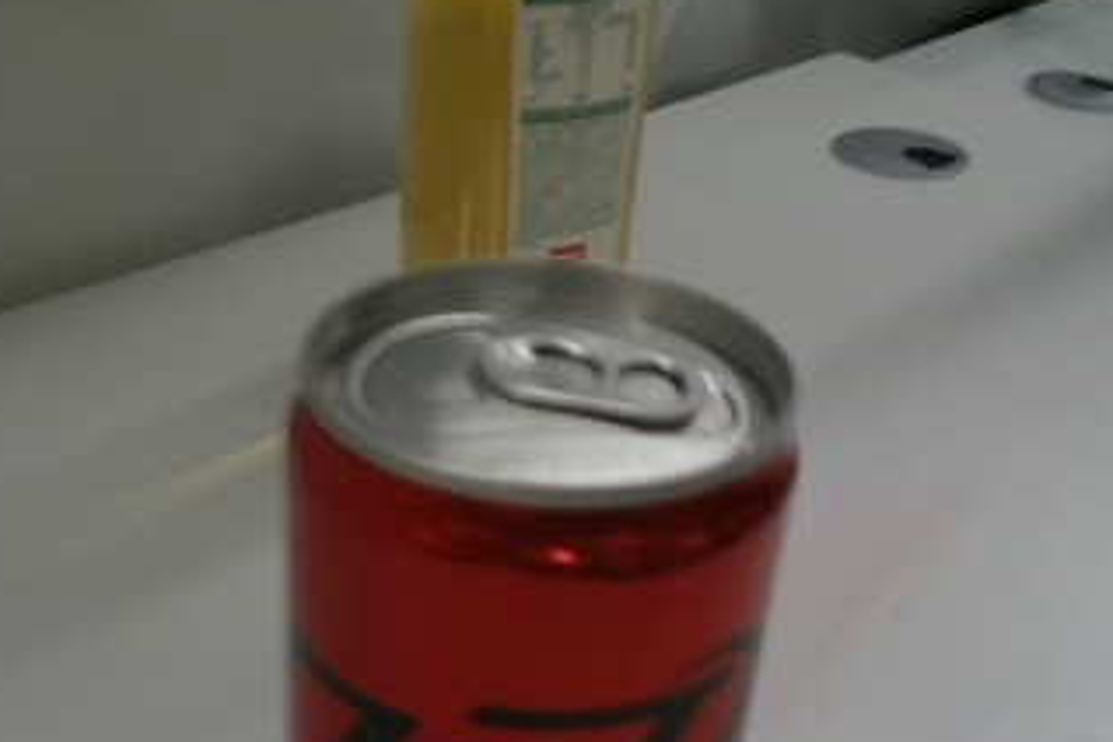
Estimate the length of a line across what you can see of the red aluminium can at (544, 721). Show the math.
Physical span ~ 5.3 cm
Opposite edges: (292, 721), (747, 721)
Span in pixels = 747 - 292 = 455 px
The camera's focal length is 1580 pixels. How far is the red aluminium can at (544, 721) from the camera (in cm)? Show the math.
Depth = focal length * physical span / span in pixels = 1580 * 5.3 / 455 = 18.4 cm
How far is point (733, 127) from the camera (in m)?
0.60
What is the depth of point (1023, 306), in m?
0.49
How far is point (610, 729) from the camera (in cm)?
17.0
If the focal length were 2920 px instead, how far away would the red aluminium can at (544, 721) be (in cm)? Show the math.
Depth = focal length * physical span / span in pixels = 2920 * 5.3 / 455 = 34.0 cm
